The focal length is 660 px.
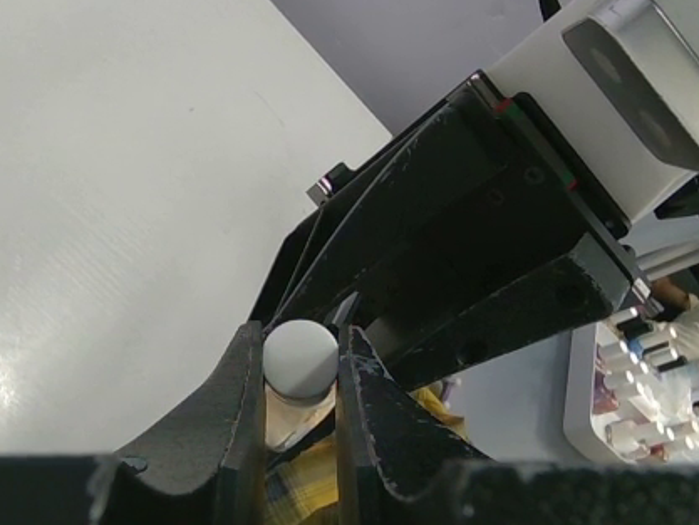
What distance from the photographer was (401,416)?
3.68 inches

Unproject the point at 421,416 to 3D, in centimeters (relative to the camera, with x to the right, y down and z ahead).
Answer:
(1.0, 2.2, 9.5)

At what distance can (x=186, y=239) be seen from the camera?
1.703 feet

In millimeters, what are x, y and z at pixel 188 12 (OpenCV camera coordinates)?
(-154, -239, 621)

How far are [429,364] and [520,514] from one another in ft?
0.55

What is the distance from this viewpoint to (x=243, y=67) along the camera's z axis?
644mm

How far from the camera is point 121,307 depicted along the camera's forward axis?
0.46 metres

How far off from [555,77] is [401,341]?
87 mm

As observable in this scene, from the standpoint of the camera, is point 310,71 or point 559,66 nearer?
point 559,66

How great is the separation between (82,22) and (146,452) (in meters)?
0.54

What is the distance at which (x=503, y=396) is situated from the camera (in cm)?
73.3

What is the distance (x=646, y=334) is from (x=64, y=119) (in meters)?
0.70

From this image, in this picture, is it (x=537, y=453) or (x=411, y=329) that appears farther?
(x=537, y=453)

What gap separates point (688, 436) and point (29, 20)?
0.82 metres

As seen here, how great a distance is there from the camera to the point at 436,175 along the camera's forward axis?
0.18m

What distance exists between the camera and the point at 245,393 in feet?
0.33

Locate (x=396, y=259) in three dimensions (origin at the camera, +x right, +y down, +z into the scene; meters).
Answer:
(0.015, -0.001, 0.208)

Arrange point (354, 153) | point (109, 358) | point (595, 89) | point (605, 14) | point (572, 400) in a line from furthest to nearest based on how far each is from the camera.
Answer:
point (572, 400) → point (354, 153) → point (109, 358) → point (595, 89) → point (605, 14)

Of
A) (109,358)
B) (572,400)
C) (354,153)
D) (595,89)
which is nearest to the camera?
(595,89)

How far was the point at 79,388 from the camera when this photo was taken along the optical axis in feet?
1.36

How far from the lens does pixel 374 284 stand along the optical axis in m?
0.21

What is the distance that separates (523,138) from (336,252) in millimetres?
61

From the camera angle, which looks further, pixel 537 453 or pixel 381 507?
pixel 537 453
